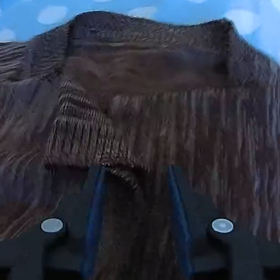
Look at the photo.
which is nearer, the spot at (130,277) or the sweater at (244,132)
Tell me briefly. Closer: the spot at (130,277)
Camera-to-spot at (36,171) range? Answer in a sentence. The spot at (36,171) sits about 15.2 centimeters away.
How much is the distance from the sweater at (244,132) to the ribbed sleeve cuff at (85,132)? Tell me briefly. Roughly 8.7 centimeters in a straight line.
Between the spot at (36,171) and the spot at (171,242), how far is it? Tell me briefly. Estimated: 8.3 centimeters.
